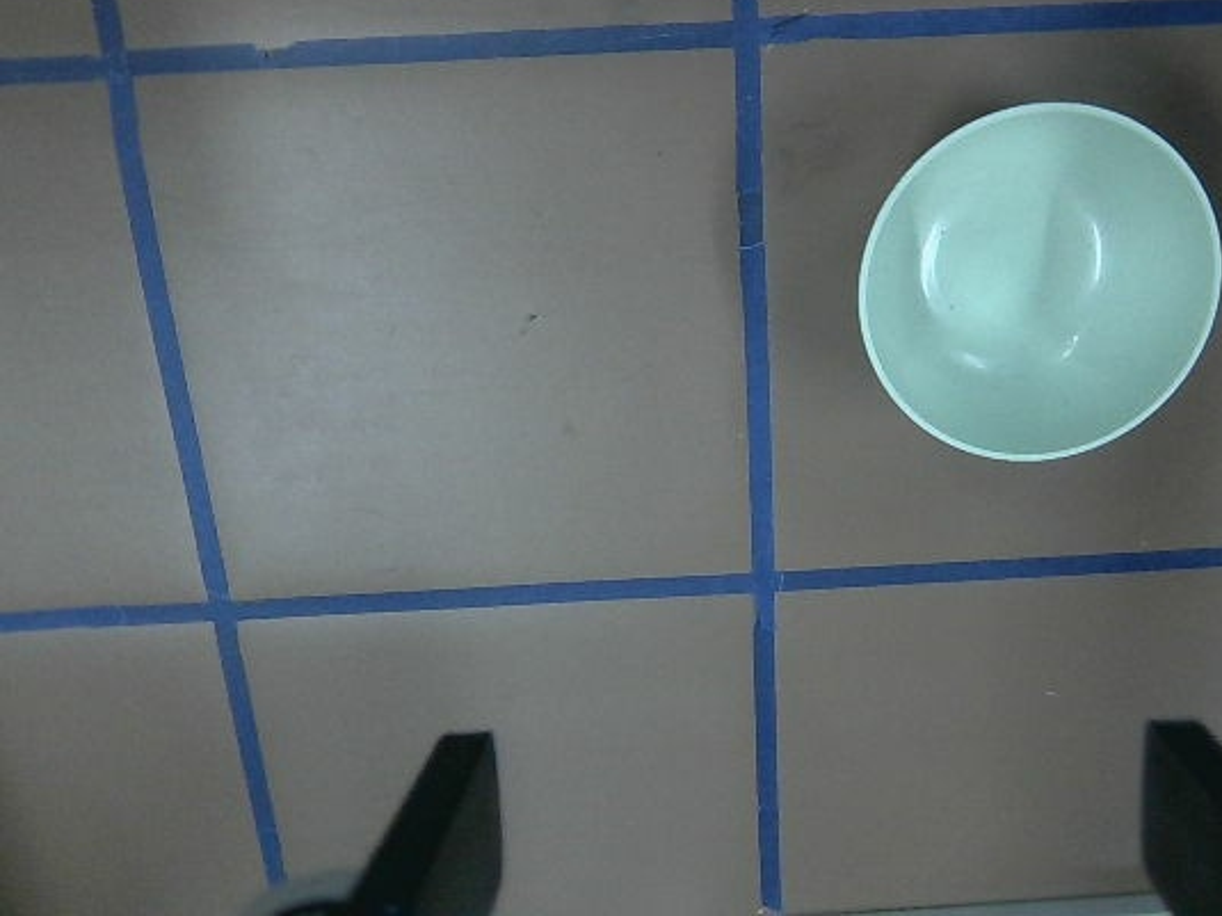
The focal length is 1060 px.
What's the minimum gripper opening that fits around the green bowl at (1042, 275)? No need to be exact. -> 13 cm
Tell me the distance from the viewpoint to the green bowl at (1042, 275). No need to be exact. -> 44 cm
